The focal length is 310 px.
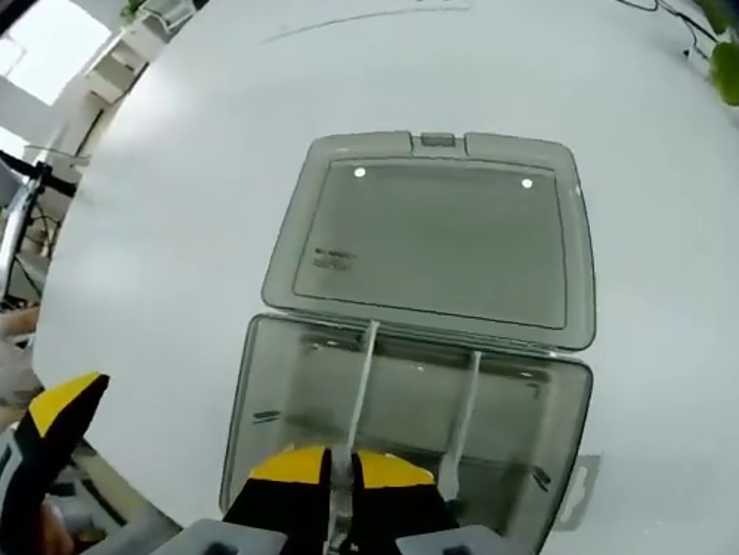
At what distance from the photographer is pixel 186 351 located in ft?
0.694

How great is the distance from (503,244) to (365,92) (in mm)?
185

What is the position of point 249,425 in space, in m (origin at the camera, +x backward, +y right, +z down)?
(-0.141, -0.062, 0.077)

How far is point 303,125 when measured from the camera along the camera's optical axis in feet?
0.808

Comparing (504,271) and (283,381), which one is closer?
(504,271)

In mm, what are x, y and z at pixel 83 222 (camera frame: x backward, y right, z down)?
(-359, -478, -111)

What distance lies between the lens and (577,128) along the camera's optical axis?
180 mm

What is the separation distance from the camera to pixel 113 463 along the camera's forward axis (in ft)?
0.671

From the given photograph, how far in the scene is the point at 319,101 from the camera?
0.825 ft

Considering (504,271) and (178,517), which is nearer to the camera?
(504,271)

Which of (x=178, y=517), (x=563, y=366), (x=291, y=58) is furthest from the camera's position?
(x=291, y=58)

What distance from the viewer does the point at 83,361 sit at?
10.22 inches

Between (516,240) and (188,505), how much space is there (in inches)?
11.80

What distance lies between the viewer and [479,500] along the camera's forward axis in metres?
0.131

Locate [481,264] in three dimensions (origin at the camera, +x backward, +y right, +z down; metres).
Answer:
(-0.145, 0.054, -0.007)

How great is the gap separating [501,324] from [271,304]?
113 mm

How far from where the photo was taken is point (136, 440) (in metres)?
0.203

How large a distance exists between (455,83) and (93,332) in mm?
463

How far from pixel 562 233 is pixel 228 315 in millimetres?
219

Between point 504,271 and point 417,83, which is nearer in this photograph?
point 504,271

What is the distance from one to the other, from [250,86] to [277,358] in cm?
31.5

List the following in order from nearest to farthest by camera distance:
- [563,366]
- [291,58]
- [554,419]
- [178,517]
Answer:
[563,366], [554,419], [178,517], [291,58]

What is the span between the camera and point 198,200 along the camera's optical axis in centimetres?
25.8
